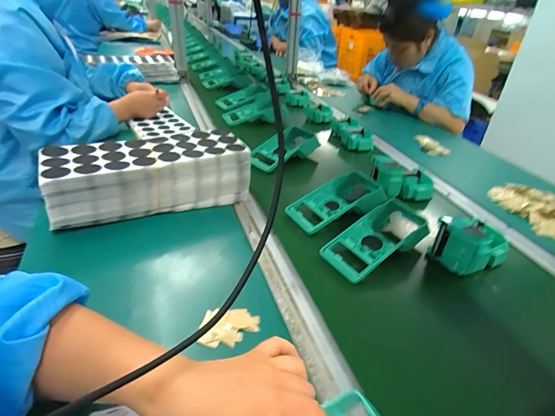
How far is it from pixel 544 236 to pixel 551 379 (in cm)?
32.4

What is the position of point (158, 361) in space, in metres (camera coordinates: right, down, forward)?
(-0.078, 0.103, 0.231)

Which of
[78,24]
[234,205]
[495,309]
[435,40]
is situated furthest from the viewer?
[78,24]

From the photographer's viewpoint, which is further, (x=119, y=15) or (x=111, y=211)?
(x=119, y=15)

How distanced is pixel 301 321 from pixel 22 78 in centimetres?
69.1

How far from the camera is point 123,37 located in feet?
6.87

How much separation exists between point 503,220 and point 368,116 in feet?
2.10

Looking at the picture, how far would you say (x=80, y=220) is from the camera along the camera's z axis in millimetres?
527

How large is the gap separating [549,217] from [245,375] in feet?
2.21

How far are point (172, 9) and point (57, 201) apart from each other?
40.21 inches

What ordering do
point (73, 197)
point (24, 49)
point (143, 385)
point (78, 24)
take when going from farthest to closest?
point (78, 24), point (24, 49), point (73, 197), point (143, 385)

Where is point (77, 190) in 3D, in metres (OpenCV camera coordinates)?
(-0.284, -0.025, 0.508)

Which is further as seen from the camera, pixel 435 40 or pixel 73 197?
pixel 435 40

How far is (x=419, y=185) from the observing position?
2.202 feet

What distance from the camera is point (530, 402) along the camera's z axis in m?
0.36

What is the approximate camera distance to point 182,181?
1.862ft

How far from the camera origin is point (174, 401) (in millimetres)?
253

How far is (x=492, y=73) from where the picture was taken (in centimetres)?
208.3

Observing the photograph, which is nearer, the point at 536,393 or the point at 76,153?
the point at 536,393

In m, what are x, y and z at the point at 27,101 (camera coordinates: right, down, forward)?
(-0.470, -0.203, 0.679)

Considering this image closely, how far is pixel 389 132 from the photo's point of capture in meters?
1.09

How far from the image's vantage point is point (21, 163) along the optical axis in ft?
2.49

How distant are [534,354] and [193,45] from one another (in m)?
2.03
